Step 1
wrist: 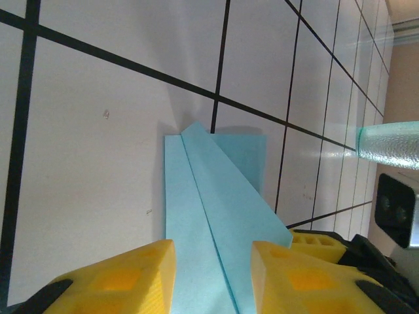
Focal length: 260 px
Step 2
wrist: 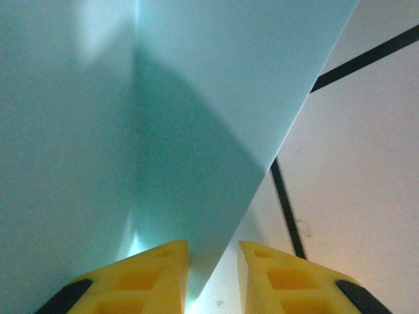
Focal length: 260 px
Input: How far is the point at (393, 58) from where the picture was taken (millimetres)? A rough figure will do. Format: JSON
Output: {"estimate_mm": 71}
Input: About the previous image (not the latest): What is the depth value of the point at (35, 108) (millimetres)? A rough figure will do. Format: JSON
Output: {"estimate_mm": 91}
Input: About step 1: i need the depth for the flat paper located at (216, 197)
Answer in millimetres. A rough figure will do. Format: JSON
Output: {"estimate_mm": 161}
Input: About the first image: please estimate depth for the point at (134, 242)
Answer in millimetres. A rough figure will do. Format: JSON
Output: {"estimate_mm": 128}
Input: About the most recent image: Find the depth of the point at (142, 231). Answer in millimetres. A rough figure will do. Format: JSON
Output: {"estimate_mm": 109}
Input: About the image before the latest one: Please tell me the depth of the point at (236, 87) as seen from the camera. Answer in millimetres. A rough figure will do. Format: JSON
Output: {"estimate_mm": 176}
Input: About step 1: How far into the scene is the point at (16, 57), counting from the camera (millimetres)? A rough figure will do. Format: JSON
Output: {"estimate_mm": 86}
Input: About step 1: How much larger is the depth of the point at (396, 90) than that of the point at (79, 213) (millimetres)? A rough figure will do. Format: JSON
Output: {"estimate_mm": 537}
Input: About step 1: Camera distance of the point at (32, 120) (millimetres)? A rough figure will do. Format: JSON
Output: {"estimate_mm": 91}
